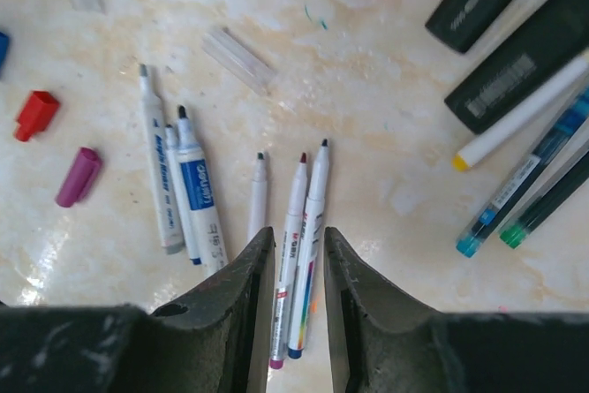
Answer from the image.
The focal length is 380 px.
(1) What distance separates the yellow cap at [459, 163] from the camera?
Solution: About 0.191 meters.
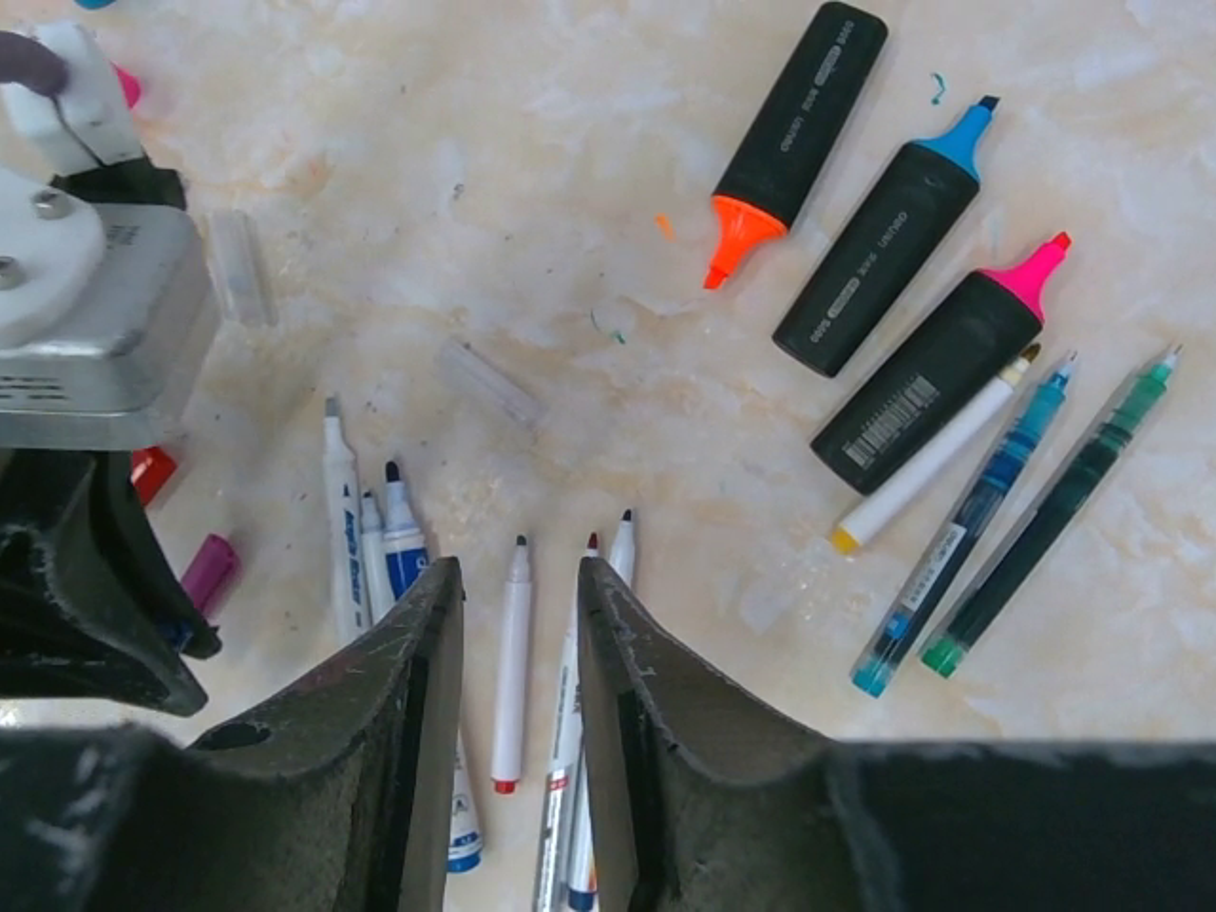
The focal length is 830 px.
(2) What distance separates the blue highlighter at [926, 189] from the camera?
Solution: About 0.251 meters.
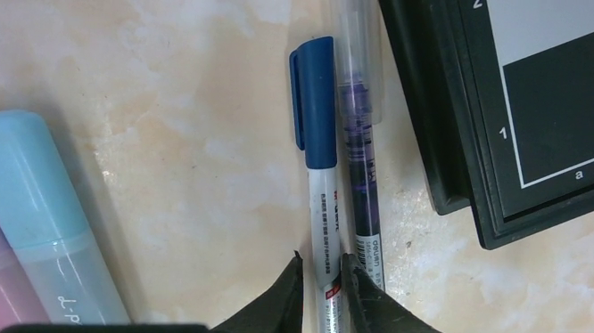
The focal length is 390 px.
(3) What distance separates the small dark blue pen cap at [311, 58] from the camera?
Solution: About 0.120 meters.
